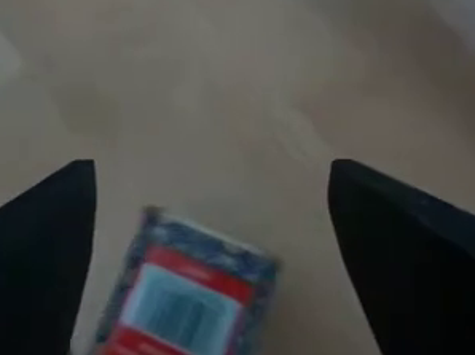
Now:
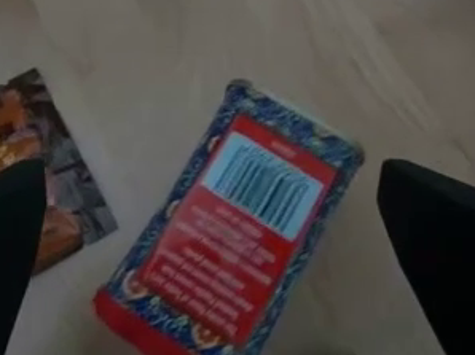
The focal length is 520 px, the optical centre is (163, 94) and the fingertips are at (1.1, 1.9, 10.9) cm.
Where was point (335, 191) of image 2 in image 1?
[255, 305]
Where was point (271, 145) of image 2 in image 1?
[185, 271]
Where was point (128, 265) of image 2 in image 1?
out of view
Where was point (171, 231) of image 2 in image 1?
out of view
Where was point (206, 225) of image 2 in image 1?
out of view
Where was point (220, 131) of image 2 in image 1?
[136, 262]
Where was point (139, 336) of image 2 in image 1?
out of view
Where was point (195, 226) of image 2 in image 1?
out of view
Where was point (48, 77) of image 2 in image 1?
out of view
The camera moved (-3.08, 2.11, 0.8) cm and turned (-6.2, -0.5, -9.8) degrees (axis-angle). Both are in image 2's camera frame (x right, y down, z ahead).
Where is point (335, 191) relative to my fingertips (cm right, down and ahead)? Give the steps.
Match in image 1: (255, 305)
Lens distortion: small
Corrected for the turn = (255, 305) rotated by (6.2, 0.5, 9.8) degrees = (225, 255)
Disparity in x = 225 - 335 = -110 px
Pixels from centre = 225 - 163 = 62 px
Depth = (focal length * move right - pixels from centre * move ahead) / disparity = (520 * (-3.08) - 62 * 0.8) / (-110) = (-1601.6 - 49.6) / (-110) = -1651.2 / (-110) = 15.0 cm
Right of the camera = (x - centre x) * depth / focal length = (335 - 163) * 15.0 / 520 = 5.0 cm
Down from the camera = (y - centre y) * depth / focal length = (191 - 94) * 15.0 / 520 = 2.8 cm
Offset = (right, down, depth) - fingertips = (5.0, 2.8, 15.0) - (1.1, 1.9, 10.9) = (3.9, 0.9, 4.1) cm
If I closed now, would that point be between the fingertips? no
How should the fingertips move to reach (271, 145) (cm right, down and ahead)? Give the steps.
Match in image 1: (185, 271)
Lens distortion: small
Corrected for the turn = (185, 271) rotated by (6.2, 0.5, 9.8) degrees = (164, 212)
Disparity in x = 164 - 271 = -107 px
Pixels from centre = 164 - 163 = 1 px
Depth = (focal length * move right - pixels from centre * move ahead) / disparity = (520 * (-3.08) - 1 * 0.8) / (-107) = (-1601.6 - 0.8) / (-107) = -1602.4 / (-107) = 15.0 cm
Right of the camera = (x - centre x) * depth / focal length = (271 - 163) * 15.0 / 520 = 3.1 cm
Down from the camera = (y - centre y) * depth / focal length = (145 - 94) * 15.0 / 520 = 1.5 cm
Offset = (right, down, depth) - fingertips = (3.1, 1.5, 15.0) - (1.1, 1.9, 10.9) = (2.0, -0.4, 4.1) cm
If I closed now, would that point be between the fingertips? no
